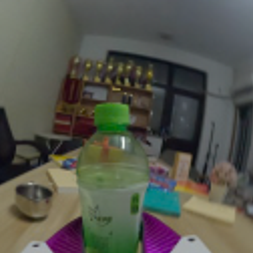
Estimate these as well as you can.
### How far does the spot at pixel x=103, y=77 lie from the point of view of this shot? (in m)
3.445 meters.

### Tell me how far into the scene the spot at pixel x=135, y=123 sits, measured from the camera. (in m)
3.423 meters.

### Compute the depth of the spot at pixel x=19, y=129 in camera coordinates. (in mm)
2051 millimeters.

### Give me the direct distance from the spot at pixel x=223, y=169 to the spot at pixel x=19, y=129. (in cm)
233.8 centimeters.

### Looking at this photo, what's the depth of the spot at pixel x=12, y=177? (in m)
1.093 meters.

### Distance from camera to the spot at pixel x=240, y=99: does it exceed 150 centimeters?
Yes.

